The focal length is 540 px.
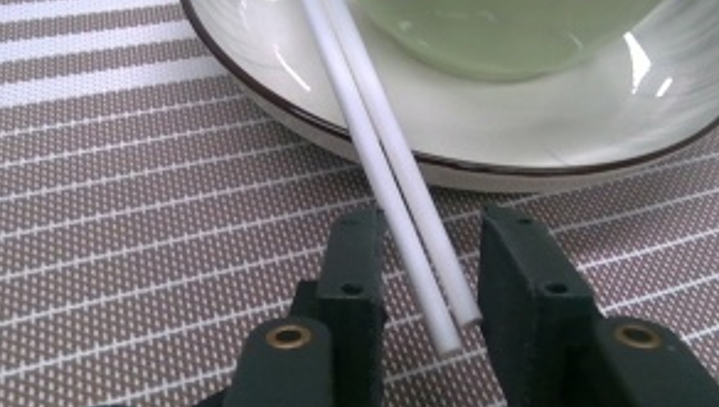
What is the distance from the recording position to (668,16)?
7.37 inches

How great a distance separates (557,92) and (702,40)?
0.052 metres

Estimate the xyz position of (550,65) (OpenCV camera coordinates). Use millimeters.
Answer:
(57, -41, 159)

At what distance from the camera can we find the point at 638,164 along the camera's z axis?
4.84 inches

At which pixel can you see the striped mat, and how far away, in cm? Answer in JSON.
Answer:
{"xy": [40, 171], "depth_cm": 15.1}

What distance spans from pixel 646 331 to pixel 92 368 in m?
0.111

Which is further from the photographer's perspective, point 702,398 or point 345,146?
point 345,146

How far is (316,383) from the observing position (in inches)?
2.44

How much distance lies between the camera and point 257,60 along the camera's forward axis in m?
0.167

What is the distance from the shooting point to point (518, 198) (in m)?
0.154

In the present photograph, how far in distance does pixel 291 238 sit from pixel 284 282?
0.013 m

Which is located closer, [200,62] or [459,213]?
[459,213]

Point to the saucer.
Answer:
[249, 62]

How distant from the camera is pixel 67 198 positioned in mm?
146

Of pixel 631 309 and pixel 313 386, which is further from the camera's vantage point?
pixel 631 309

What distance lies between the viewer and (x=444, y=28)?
0.148 m

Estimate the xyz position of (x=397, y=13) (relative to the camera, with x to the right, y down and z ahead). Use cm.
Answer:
(1.1, -5.3, 15.1)

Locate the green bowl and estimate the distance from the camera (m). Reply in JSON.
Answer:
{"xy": [520, 1], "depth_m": 0.131}

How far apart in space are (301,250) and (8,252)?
0.073 m

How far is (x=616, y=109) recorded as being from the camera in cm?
16.8
